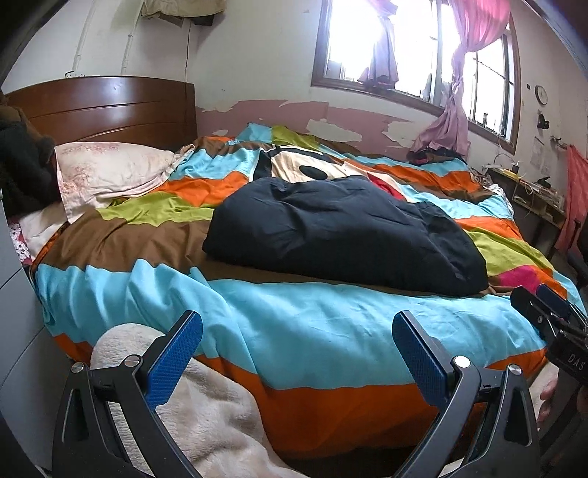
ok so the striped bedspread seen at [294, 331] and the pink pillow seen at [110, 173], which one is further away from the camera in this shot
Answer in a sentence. Depth comparison of the striped bedspread seen at [294, 331] and the pink pillow seen at [110, 173]: the farther is the pink pillow.
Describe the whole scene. A bed with a dark wooden headboard is covered by a bedspread in wavy bands of blue, orange, brown and green, with a bunched dark navy item on it and a pale pink pillow near the headboard. Behind it is a bright window with pink curtains, set in a wall with patchy, peeling paint. Black gripper jaws are in the foreground, with a cream fleecy cloth at the lower left and a small cluttered table by the wall on the right.
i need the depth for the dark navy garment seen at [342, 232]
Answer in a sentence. The depth of the dark navy garment seen at [342, 232] is 31.3 centimetres.
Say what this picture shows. A gripper's dark jaws reach toward a bed with a colourful striped cover and a dark navy cloth item lying on top.
